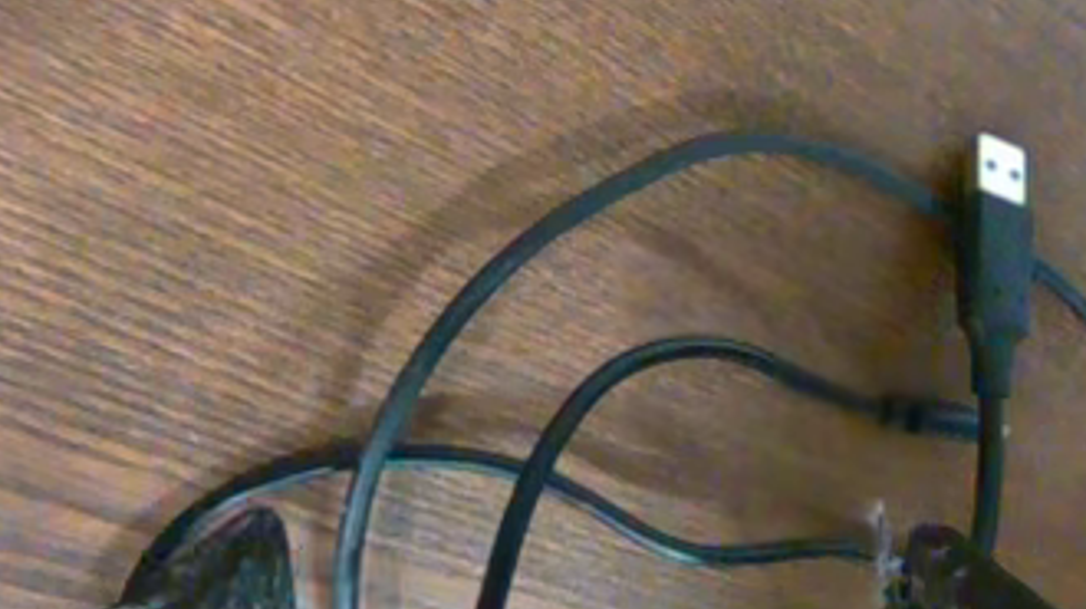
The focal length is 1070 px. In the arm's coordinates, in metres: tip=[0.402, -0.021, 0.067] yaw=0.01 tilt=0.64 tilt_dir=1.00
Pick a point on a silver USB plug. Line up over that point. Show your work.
Silver USB plug: pixel (1002, 179)
Spot straight below the gripper: (424, 440)
Gap right in the picture: about 0.109 m
Gap up in the picture: about 0.045 m
Picture right, in the arm's axes = (cos(yaw), sin(yaw)) = (cos(0.01), sin(0.01)) = (1.000, 0.010)
Picture up, in the arm's axes = (-sin(yaw), cos(yaw)) = (-0.010, 1.000)
Move = gap right * picture right + gap up * picture up = 0.109 * (1.000, 0.010) + 0.045 * (-0.010, 1.000) = (0.109, 0.046) m
Target = tip + move = (0.402, -0.021) + (0.109, 0.046) = (0.511, 0.025) m
Length of the move = sqrt(0.109^2 + 0.046^2) = 0.118 m
Lined up to begin with (within 0.02 m)? 0.118 >= 0.02, so no
